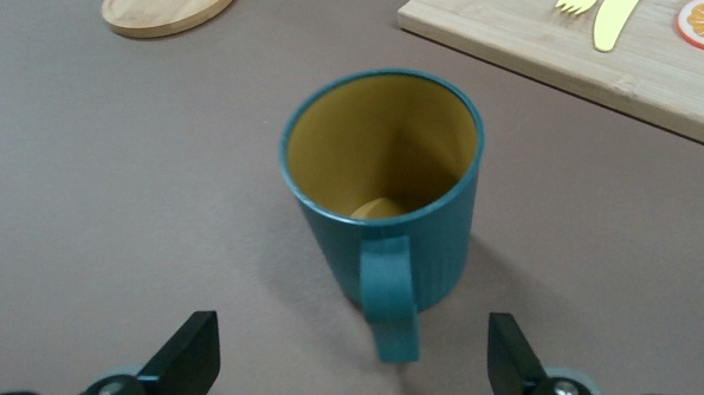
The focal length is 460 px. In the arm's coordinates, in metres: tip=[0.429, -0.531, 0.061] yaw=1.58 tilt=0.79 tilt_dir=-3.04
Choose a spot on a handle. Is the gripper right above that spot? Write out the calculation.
Handle: at (387, 299)
Spot straight below the gripper: (375, 387)
Offset right in the image ~ 0.014 m
Offset up in the image ~ 0.008 m
Image right, in the arm's axes = (cos(yaw), sin(yaw)) = (cos(1.58), sin(1.58)) = (-0.009, 1.000)
Image up, in the arm's axes = (-sin(yaw), cos(yaw)) = (-1.000, -0.009)
Move = offset right * image right + offset up * image up = 0.014 * (-0.009, 1.000) + 0.008 * (-1.000, -0.009) = (-0.008, 0.014) m
Target = tip + move = (0.429, -0.531) + (-0.008, 0.014) = (0.421, -0.517) m
Distance to move = sqrt((-0.008)**2 + 0.014**2) = 0.016 m
Lined up (within 0.02 m)? 0.016 < 0.02, so yes
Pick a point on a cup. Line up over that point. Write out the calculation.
Cup: at (382, 149)
Spot straight below the gripper: (375, 387)
Offset right in the image ~ 0.010 m
Offset up in the image ~ 0.104 m
Image right, in the arm's axes = (cos(yaw), sin(yaw)) = (cos(1.58), sin(1.58)) = (-0.009, 1.000)
Image up, in the arm's axes = (-sin(yaw), cos(yaw)) = (-1.000, -0.009)
Move = offset right * image right + offset up * image up = 0.010 * (-0.009, 1.000) + 0.104 * (-1.000, -0.009) = (-0.104, 0.009) m
Target = tip + move = (0.429, -0.531) + (-0.104, 0.009) = (0.325, -0.522) m
Distance to move = sqrt((-0.104)**2 + 0.009**2) = 0.104 m
Lined up before the move (within 0.02 m)? 0.104 >= 0.02, so no
